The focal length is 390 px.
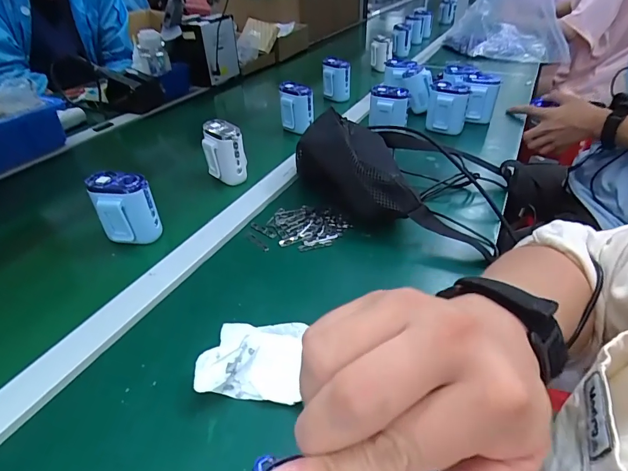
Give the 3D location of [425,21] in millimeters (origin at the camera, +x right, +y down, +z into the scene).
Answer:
(370, -709, 1290)

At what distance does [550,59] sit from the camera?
3.669 feet

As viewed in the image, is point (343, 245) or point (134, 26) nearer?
point (343, 245)

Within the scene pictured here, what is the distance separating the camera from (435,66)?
3.613 feet

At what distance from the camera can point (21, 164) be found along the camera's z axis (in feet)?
2.405

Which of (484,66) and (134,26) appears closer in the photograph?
(484,66)

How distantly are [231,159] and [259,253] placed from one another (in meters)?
0.186

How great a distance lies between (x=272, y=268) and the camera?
0.445 meters

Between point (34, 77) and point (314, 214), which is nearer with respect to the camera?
point (314, 214)

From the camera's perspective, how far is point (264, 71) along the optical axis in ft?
3.768

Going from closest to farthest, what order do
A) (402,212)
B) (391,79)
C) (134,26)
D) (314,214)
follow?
1. (402,212)
2. (314,214)
3. (391,79)
4. (134,26)

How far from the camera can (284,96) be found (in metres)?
0.727

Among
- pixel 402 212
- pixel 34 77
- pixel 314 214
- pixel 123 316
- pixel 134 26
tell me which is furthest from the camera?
pixel 134 26

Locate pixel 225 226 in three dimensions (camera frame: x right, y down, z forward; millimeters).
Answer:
(-114, -12, 503)

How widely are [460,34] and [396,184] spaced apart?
3.226 feet

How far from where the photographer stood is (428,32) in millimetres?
1397

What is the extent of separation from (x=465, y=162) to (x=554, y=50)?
825 millimetres

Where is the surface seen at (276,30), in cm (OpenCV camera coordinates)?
(-11.5, -62.4, 118.3)

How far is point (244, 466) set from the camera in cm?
27.4

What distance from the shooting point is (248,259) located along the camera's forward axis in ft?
1.504

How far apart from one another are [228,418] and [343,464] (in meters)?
0.205

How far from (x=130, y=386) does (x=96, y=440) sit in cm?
4.6

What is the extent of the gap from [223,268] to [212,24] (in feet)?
2.472
